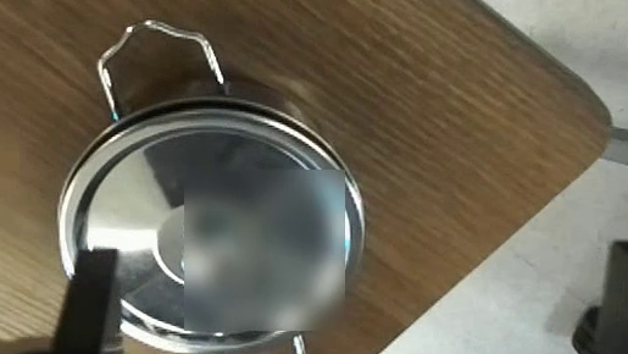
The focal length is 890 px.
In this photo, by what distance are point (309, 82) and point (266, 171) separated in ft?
0.125

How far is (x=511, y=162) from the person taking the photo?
314 millimetres

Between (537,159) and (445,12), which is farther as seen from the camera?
(537,159)

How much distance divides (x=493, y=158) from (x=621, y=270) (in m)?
0.152

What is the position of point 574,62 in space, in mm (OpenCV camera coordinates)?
(283, -125, 1021)

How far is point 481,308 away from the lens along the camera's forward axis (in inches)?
47.21

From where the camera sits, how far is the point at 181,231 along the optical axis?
28.7cm

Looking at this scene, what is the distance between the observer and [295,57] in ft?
0.956

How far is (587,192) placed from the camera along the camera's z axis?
111.6 centimetres

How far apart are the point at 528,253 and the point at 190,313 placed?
35.98 inches

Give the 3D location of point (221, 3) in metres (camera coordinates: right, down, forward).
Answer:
(-0.030, -0.055, 0.281)

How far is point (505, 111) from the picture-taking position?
0.305m

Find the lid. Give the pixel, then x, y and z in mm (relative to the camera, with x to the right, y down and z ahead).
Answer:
(129, 187), at (-59, 3, 280)

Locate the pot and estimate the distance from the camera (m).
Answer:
[153,27], 0.283 m

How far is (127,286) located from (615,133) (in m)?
0.773

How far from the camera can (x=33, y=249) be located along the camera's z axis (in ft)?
1.060

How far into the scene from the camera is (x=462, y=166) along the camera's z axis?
314mm
